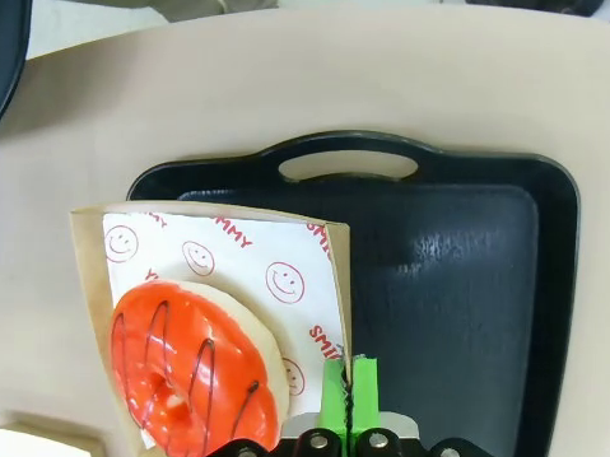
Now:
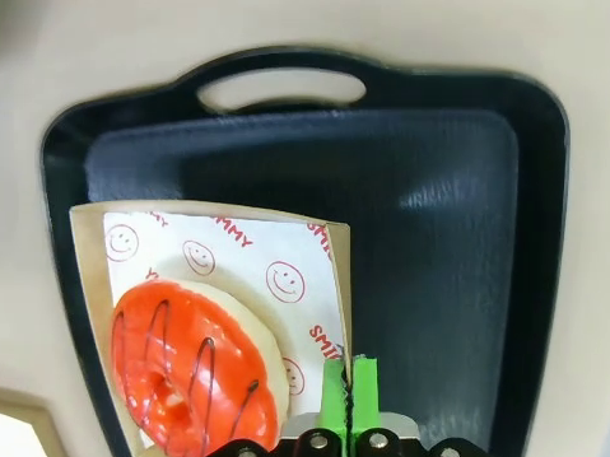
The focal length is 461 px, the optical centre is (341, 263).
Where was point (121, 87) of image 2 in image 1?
[203, 152]
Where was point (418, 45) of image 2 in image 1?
[459, 131]
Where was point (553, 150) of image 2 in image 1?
[566, 219]
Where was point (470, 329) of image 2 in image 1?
[496, 367]
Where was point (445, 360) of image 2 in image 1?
[475, 395]
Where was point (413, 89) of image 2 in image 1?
[456, 170]
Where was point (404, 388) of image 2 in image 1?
[439, 420]
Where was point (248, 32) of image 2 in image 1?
[319, 114]
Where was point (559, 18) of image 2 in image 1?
[572, 106]
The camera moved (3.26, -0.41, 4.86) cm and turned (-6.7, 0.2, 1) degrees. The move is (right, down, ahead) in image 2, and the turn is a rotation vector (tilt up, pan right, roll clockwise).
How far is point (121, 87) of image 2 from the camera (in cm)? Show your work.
In image 1: (203, 152)
Lens distortion: too large to triangulate
Depth ~ 23.4 cm
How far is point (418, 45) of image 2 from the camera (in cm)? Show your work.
In image 1: (459, 131)
Lens distortion: too large to triangulate
Depth ~ 22.2 cm
